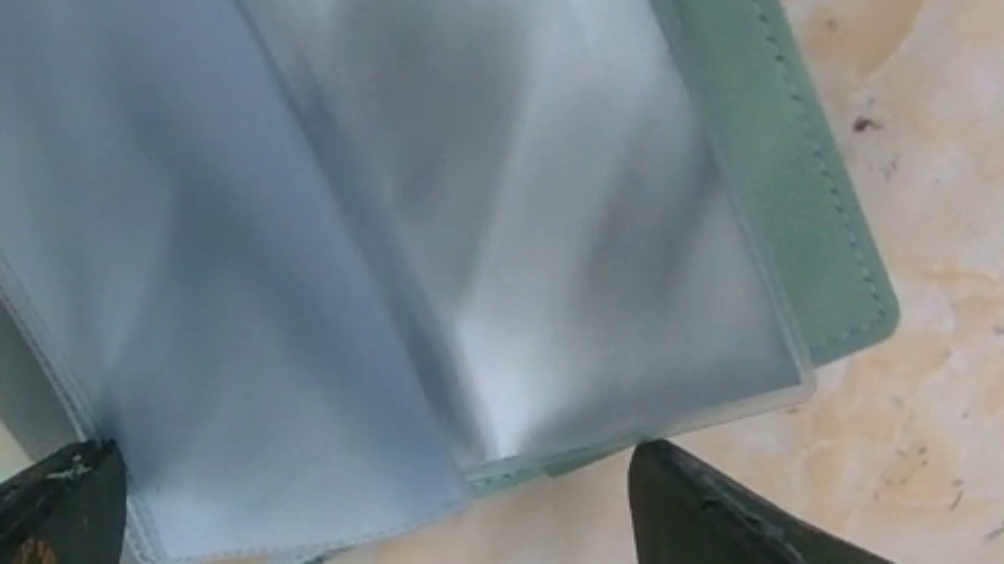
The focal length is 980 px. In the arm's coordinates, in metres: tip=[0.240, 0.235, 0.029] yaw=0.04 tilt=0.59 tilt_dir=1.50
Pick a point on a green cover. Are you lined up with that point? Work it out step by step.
Green cover: at (729, 30)
Spot straight below the gripper: (369, 459)
Error right in the image ≈ 0.053 m
Error up in the image ≈ 0.063 m
Image right, in the arm's axes = (cos(yaw), sin(yaw)) = (cos(0.04), sin(0.04)) = (0.999, 0.040)
Image up, in the arm's axes = (-sin(yaw), cos(yaw)) = (-0.040, 0.999)
Move = error right × image right + error up × image up = 0.053 × (0.999, 0.040) + 0.063 × (-0.040, 0.999) = (0.050, 0.065) m
Target = tip + move = (0.240, 0.235) + (0.050, 0.065) = (0.290, 0.300) m
Length of the move = √(0.050² + 0.065²) = 0.082 m
Lined up (within 0.02 m)? 0.082 ≥ 0.02, so no
